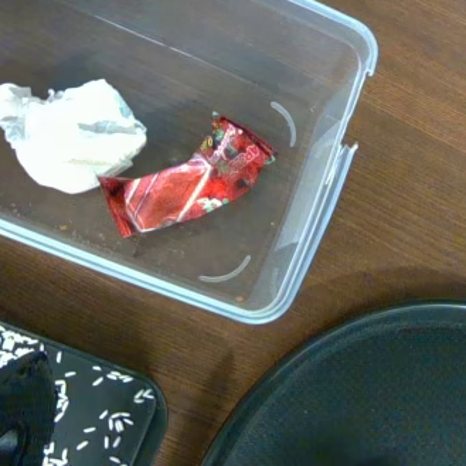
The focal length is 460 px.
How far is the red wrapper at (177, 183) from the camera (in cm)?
30.1
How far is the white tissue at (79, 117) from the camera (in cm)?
29.1
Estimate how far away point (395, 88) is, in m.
0.387
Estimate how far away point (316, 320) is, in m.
0.330
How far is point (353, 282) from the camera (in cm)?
34.1
